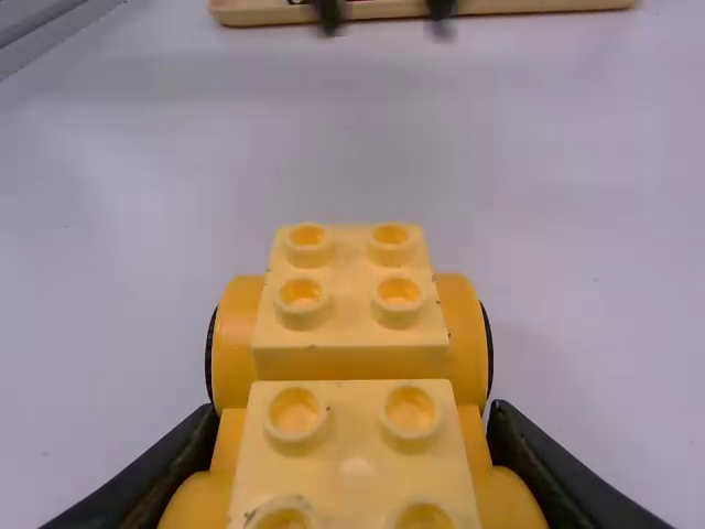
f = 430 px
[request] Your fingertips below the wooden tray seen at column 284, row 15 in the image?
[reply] Yes
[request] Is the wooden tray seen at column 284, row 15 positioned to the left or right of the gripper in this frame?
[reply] Left
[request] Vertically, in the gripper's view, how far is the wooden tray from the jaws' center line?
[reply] Up 0.107 metres
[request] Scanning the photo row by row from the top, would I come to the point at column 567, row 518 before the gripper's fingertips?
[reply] No
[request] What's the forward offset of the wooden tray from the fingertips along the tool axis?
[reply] 0.342 metres
